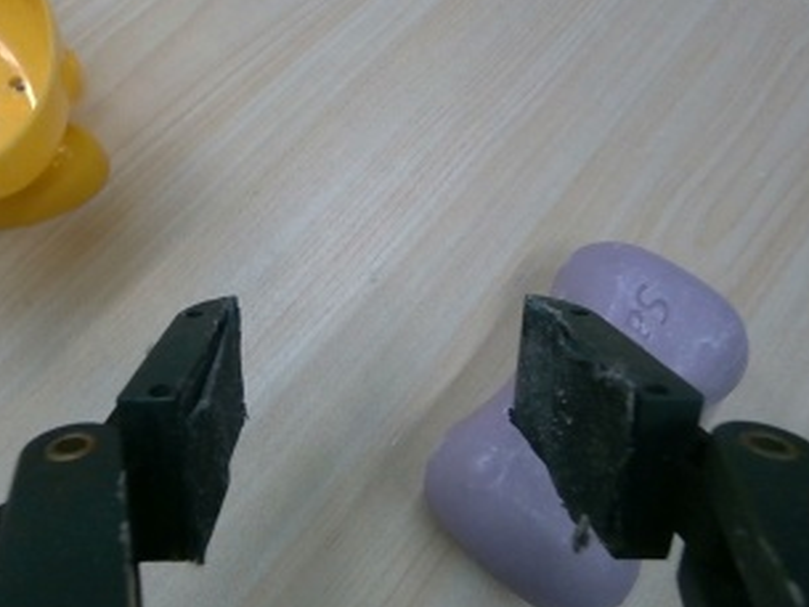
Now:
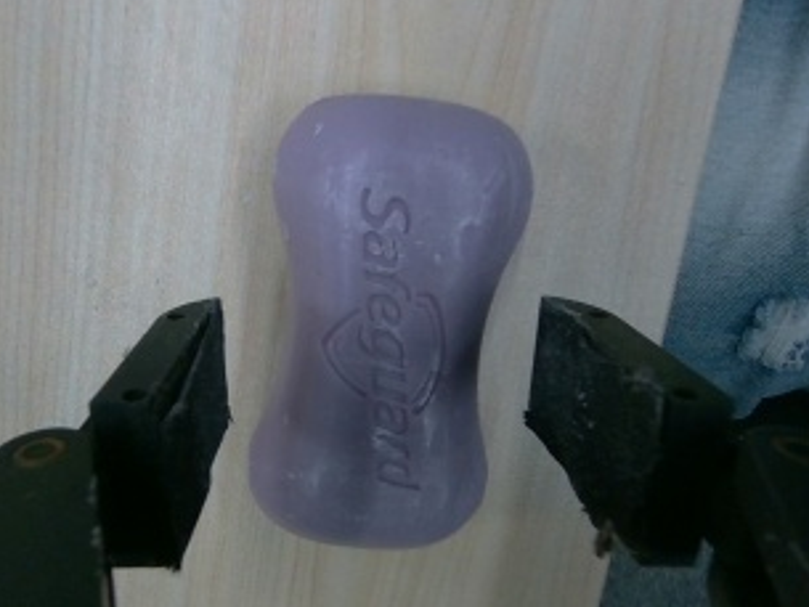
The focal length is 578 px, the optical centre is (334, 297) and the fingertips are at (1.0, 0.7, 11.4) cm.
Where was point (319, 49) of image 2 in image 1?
[603, 233]
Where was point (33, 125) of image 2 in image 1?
[400, 177]
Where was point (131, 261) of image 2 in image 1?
[409, 281]
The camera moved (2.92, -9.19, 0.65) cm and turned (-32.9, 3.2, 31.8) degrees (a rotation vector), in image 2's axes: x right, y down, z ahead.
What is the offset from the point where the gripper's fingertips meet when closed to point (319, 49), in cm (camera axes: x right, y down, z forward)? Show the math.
Match in image 1: (603, 233)
Lens distortion: small
Corrected for the turn = (603, 233) rotated by (32.9, -3.2, -31.8) degrees = (446, -343)
Parallax in y = -343 − 49 = -392 px
Pixels from centre = -343 − 297 = -640 px
Depth = (focal length × move down − pixels from centre × move ahead) ÷ parallax = (578 × (-9.19) − (-640) × 0.65) ÷ (-392) = (-5311.82 − (-416)) ÷ (-392) = -4895.82 ÷ (-392) = 12.5 cm
Right of the camera = (x − centre x) × depth ÷ focal length = (319 − 334) × 12.5 ÷ 578 = -0.3 cm
Down from the camera = (y − centre y) × depth ÷ focal length = (49 − 297) × 12.5 ÷ 578 = -5.4 cm
From the fingertips = (right, down, depth) − fingertips = (-0.3, -5.4, 12.5) − (1.0, 0.7, 11.4) = (-1.3, -6.1, 1.1) cm
Between the fingers? no
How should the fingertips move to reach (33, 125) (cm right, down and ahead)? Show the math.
Match in image 1: (400, 177)
Lens distortion: small
Corrected for the turn = (400, 177) rotated by (32.9, -3.2, -31.8) degrees = (171, -267)
Parallax in y = -267 − 125 = -392 px
Pixels from centre = -267 − 297 = -564 px
Depth = (focal length × move down − pixels from centre × move ahead) ÷ parallax = (578 × (-9.19) − (-564) × 0.65) ÷ (-392) = (-5311.82 − (-366.6)) ÷ (-392) = -4945.22 ÷ (-392) = 12.6 cm
Right of the camera = (x − centre x) × depth ÷ focal length = (33 − 334) × 12.6 ÷ 578 = -6.6 cm
Down from the camera = (y − centre y) × depth ÷ focal length = (125 − 297) × 12.6 ÷ 578 = -3.7 cm
From the fingertips = (right, down, depth) − fingertips = (-6.6, -3.7, 12.6) − (1.0, 0.7, 11.4) = (-7.6, -4.4, 1.2) cm
Between the fingers? no
